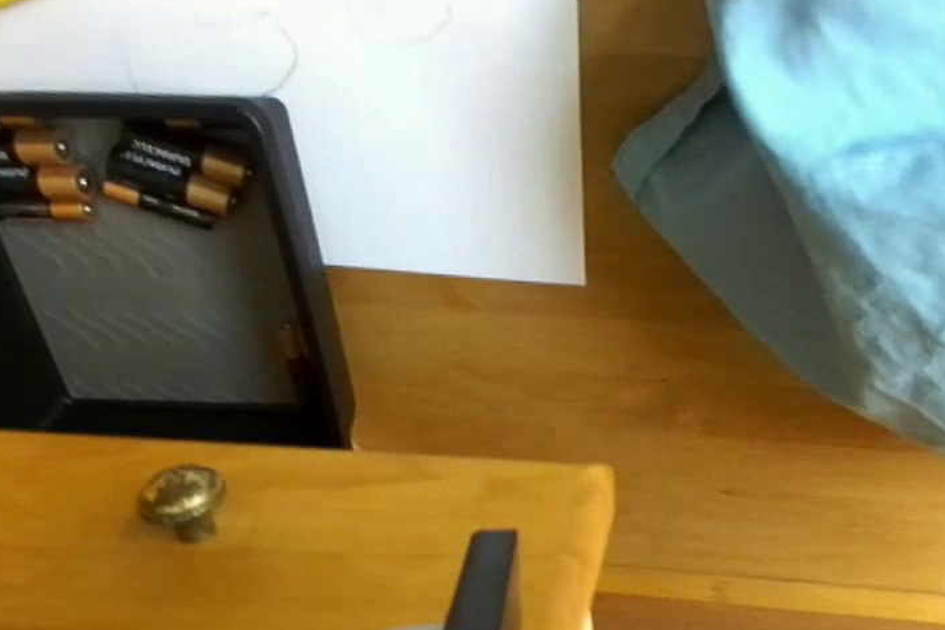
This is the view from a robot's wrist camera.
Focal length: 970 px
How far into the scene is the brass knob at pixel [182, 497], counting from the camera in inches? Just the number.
9.8
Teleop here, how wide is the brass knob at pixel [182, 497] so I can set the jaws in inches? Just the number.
0.8
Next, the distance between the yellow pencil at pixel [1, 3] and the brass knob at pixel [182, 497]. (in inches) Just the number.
9.4
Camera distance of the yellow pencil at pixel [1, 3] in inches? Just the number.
14.2
